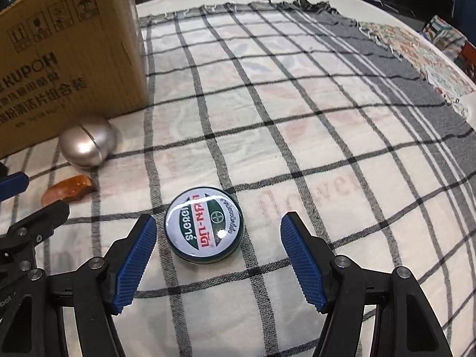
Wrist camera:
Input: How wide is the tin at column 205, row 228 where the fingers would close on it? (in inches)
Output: 1.8
